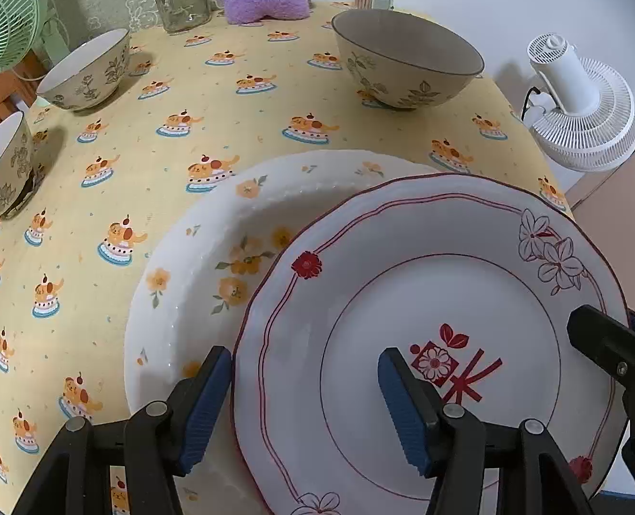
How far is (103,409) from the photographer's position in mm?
128

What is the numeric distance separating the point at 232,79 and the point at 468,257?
261 mm

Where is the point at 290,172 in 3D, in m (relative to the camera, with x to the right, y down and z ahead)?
(-0.013, -0.043, 0.144)

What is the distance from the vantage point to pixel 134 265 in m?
0.166

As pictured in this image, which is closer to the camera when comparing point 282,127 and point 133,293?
point 133,293

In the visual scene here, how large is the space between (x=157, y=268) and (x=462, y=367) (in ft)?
0.490

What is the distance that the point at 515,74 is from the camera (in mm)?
482

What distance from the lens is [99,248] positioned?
0.558 feet

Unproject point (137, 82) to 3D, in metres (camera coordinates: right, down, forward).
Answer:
(-0.206, -0.211, 0.253)

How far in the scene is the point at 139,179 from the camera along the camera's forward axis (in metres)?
0.193

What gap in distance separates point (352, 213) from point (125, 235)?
0.513 ft

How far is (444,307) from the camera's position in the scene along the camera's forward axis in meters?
0.131

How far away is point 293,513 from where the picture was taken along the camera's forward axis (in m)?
0.085

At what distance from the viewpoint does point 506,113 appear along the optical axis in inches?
9.90

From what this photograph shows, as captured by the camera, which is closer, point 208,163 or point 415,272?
point 415,272

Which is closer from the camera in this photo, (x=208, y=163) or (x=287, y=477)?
(x=287, y=477)

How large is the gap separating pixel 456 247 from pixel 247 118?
0.186m
